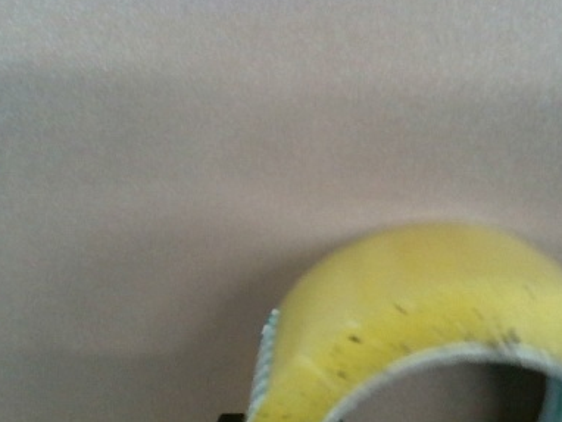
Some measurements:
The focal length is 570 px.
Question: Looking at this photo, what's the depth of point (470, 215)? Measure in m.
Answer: 0.158 m

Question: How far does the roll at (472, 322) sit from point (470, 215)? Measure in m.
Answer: 0.052 m

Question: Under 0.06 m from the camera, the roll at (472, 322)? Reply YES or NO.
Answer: NO

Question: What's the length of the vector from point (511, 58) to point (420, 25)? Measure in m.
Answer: 0.026 m

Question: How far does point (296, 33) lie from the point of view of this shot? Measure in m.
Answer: 0.150 m

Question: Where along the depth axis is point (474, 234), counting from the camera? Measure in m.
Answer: 0.149 m

